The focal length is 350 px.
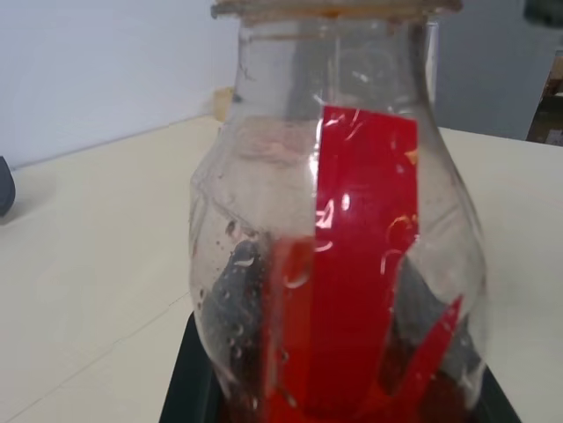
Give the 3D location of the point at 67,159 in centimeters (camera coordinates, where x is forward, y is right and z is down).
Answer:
(51.6, -32.0, -8.0)

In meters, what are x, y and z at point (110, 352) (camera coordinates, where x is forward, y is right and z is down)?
(0.215, -0.106, 0.087)

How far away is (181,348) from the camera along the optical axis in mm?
68

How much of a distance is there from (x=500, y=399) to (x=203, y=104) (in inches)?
28.65

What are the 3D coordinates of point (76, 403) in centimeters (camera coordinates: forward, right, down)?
(18.7, -11.1, 10.4)

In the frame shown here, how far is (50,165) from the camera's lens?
494 mm

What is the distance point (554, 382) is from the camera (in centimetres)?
19.0

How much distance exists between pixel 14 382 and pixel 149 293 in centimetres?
9.1

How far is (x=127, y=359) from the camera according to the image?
8.28 inches

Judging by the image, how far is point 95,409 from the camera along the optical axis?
0.604 ft

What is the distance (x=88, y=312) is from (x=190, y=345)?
216mm

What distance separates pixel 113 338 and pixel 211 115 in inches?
22.43

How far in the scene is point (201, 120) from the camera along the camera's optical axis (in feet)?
2.274

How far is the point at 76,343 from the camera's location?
0.727 ft

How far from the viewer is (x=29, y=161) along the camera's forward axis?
0.501 meters

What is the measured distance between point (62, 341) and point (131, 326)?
4.3 centimetres

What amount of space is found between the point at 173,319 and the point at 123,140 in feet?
1.501

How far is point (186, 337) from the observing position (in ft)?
0.230
